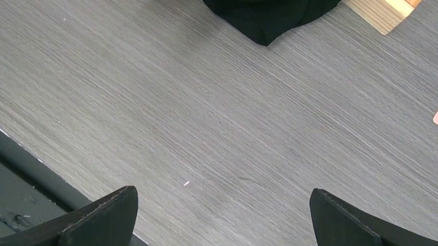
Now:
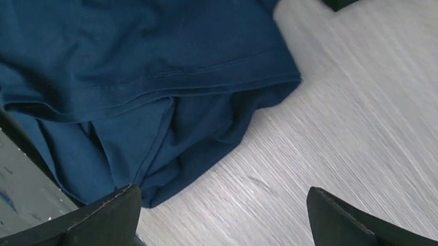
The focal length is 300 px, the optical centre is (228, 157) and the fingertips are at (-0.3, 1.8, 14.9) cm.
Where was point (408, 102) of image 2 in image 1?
[338, 95]
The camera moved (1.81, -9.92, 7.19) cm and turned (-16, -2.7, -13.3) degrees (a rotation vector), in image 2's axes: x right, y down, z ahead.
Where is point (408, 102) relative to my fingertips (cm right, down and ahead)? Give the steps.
In image 1: (338, 95)
Lens distortion: small
With the camera's turn undone = (338, 95) rotated by (16, 2.7, 13.3) degrees = (388, 32)
Parallax in y = 32 - 102 = -70 px
Pixels from centre = 32 - 157 = -125 px
Depth = (focal length * move down - pixels from centre * move ahead) / parallax = (300 * (-9.92) - (-125) * 7.19) / (-70) = (-2976 - (-898.75)) / (-70) = -2077.25 / (-70) = 29.7 cm
Right of the camera ~ 18.1 cm
Down from the camera ~ -5.5 cm
Offset = (right, down, depth) - fingertips = (18.1, -5.5, 29.7) - (-0.3, 1.8, 14.9) = (18.4, -7.3, 14.8) cm
Is that point where the fingertips would close? no
